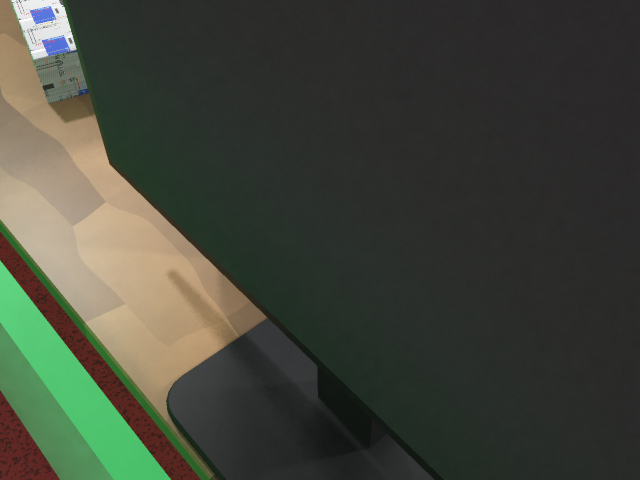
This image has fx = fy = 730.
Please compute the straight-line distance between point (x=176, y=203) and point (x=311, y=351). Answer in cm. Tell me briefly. Straight line: 15.4 centimeters.
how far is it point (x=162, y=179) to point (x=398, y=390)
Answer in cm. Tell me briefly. Looks like 24.1 centimeters.
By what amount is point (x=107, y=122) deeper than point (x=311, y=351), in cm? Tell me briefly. Around 9.2 centimeters, I think.
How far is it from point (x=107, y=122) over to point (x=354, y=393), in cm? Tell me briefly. Looks like 28.7 centimeters.
